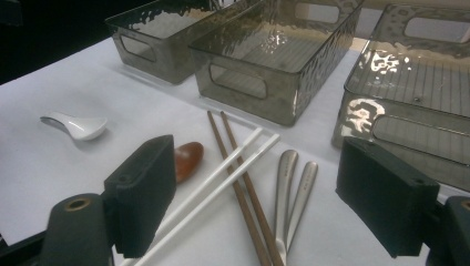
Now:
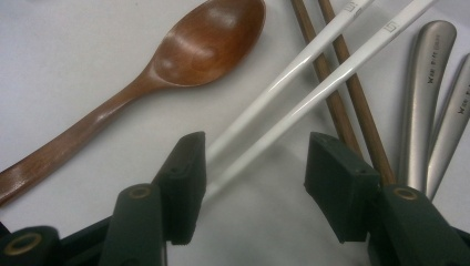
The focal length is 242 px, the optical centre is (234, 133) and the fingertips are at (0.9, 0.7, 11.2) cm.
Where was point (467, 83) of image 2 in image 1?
[307, 175]
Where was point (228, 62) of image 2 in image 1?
[185, 174]
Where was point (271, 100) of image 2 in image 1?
[204, 188]
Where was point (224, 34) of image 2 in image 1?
[184, 161]
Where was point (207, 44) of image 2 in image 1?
[175, 166]
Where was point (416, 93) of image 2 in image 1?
[279, 181]
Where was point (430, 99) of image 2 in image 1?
[287, 183]
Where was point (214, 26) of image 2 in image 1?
[179, 157]
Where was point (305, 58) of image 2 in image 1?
[221, 166]
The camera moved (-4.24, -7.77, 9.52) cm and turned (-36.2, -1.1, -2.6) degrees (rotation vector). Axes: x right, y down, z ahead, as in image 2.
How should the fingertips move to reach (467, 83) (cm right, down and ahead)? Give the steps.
Same point in image 1: (307, 175)
Lens distortion: small
With the camera's turn undone = (307, 175) rotated by (36.2, 1.1, 2.6) degrees = (321, 17)
Parallax in x = 321 - 467 = -146 px
Pixels from centre = 321 - 234 = 87 px
Depth = (focal length · move right - pixels from centre · move ahead) / parallax = (242 · (-4.24) - 87 · 9.52) / (-146) = (-1026.08 - 828.24) / (-146) = -1854.32 / (-146) = 12.7 cm
Right of the camera = (x - centre x) · depth / focal length = (467 - 234) · 12.7 / 242 = 12.2 cm
Down from the camera = (y - centre y) · depth / focal length = (83 - 133) · 12.7 / 242 = -2.6 cm
From the fingertips = (right, down, depth) - fingertips = (12.2, -2.6, 12.7) - (0.9, 0.7, 11.2) = (11.3, -3.3, 1.5) cm
Would closing now pinch that exact spot? no
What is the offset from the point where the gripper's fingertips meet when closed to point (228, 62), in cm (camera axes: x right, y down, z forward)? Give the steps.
Same point in image 1: (185, 174)
Lens distortion: small
With the camera's turn undone = (185, 174) rotated by (36.2, 1.1, 2.6) degrees = (187, 10)
Parallax in y = 10 - 62 = -52 px
Pixels from centre = 10 - 133 = -123 px
Depth = (focal length · move down - pixels from centre · move ahead) / parallax = (242 · (-7.77) - (-123) · 9.52) / (-52) = (-1880.34 - (-1170.96)) / (-52) = -709.38 / (-52) = 13.6 cm
Right of the camera = (x - centre x) · depth / focal length = (228 - 234) · 13.6 / 242 = -0.3 cm
Down from the camera = (y - centre y) · depth / focal length = (62 - 133) · 13.6 / 242 = -4.0 cm
From the fingertips = (right, down, depth) - fingertips = (-0.3, -4.0, 13.6) - (0.9, 0.7, 11.2) = (-1.2, -4.7, 2.4) cm
Would closing now pinch that exact spot? no
